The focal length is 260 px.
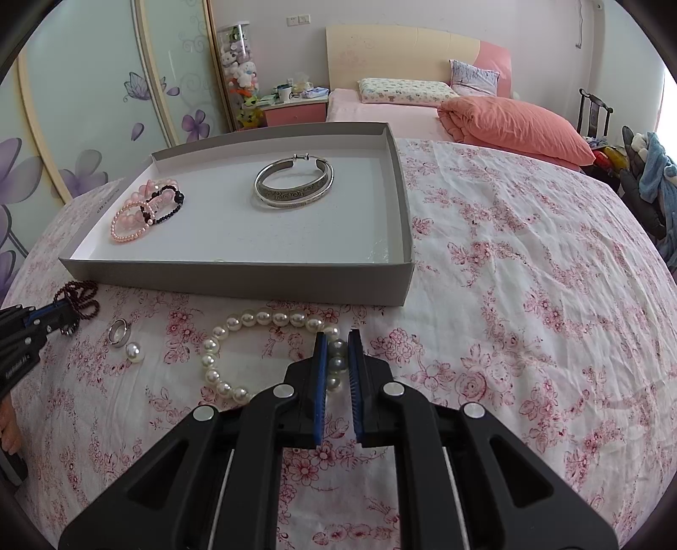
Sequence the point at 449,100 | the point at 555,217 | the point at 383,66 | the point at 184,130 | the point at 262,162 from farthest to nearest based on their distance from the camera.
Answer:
the point at 383,66, the point at 184,130, the point at 449,100, the point at 262,162, the point at 555,217

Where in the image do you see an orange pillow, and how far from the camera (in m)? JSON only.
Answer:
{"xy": [516, 123], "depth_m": 0.725}

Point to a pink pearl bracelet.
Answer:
(127, 224)

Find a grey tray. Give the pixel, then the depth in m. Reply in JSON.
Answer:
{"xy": [237, 279], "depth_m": 0.131}

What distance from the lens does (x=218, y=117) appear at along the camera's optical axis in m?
1.675

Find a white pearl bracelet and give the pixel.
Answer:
[254,343]

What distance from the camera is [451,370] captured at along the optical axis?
0.116 metres

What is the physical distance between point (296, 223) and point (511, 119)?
42.35 inches

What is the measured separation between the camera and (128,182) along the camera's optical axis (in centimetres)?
24.6

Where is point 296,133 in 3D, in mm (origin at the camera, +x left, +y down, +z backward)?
(47, -160, -263)

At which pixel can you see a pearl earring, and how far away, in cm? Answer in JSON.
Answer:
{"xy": [134, 351], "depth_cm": 12.0}

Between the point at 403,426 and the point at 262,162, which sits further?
the point at 262,162

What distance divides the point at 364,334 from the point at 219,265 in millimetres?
83

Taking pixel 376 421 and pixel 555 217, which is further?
pixel 555 217

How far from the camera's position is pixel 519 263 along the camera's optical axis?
0.155 meters

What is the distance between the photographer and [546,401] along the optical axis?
0.310 ft

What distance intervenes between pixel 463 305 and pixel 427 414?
0.094 metres

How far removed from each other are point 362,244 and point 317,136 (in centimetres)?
16.5

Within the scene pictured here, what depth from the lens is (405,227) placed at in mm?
137

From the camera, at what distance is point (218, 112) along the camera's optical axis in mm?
1654

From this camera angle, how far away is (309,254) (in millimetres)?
171

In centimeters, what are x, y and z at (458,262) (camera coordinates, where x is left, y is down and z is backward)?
(-8.0, -0.8, -16.0)

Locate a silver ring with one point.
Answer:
(117, 332)
